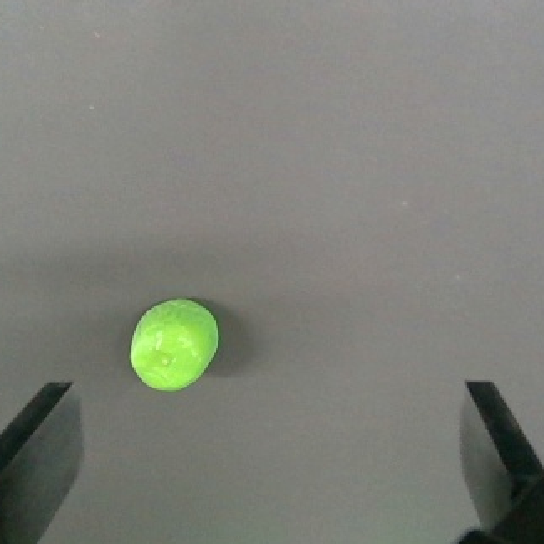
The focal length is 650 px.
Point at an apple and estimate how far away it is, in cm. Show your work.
Location: (174, 343)
Opposite edges: (174, 298), (174, 390)
Apparent span = 390 - 298 = 92 px
Actual span: about 8.1 cm
Depth = focal length * actual span / apparent span = 650 * 8.1 / 92 = 57.2 cm
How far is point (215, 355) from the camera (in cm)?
61.9
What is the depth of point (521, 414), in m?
0.626
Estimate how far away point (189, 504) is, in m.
0.650
